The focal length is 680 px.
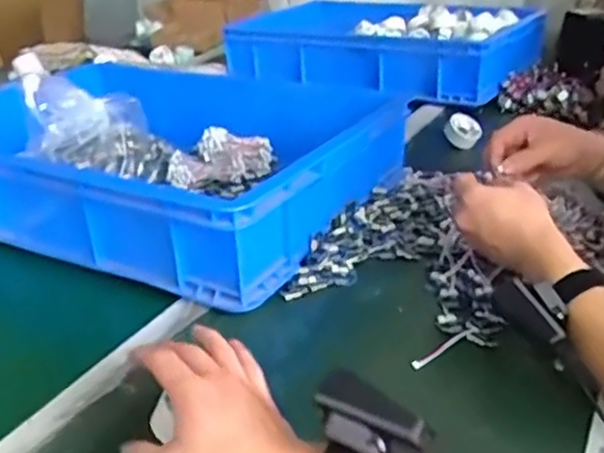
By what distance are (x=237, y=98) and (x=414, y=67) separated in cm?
33.2

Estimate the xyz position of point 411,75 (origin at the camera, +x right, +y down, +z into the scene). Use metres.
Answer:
(0.201, -0.276, 1.241)

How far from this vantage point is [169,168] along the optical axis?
3.070ft

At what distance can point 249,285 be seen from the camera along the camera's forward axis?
0.66 metres

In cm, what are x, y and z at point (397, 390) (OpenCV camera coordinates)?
(8.1, 14.0, 57.8)

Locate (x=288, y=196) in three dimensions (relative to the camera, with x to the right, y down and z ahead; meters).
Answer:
(-0.013, -0.030, 0.662)

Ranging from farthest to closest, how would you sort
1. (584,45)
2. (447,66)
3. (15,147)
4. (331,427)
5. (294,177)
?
(584,45) > (447,66) > (15,147) > (294,177) > (331,427)

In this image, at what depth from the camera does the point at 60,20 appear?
2.28 meters

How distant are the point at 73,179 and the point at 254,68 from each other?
0.80 meters

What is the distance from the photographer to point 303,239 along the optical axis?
0.74 meters

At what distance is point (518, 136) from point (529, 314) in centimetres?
26.4

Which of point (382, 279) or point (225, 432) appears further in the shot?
point (382, 279)

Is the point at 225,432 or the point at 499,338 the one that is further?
the point at 499,338

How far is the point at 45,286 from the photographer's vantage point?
2.685 feet

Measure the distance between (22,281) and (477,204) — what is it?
55.3cm

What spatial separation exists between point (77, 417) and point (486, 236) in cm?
38.5

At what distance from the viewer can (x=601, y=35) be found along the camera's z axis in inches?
51.96

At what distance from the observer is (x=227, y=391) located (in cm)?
43.7

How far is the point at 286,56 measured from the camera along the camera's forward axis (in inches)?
54.60

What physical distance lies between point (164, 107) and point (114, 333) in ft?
1.63

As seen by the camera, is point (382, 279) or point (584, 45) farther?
point (584, 45)

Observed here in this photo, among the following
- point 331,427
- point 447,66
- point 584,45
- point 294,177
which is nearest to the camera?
point 331,427

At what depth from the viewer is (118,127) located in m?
0.89
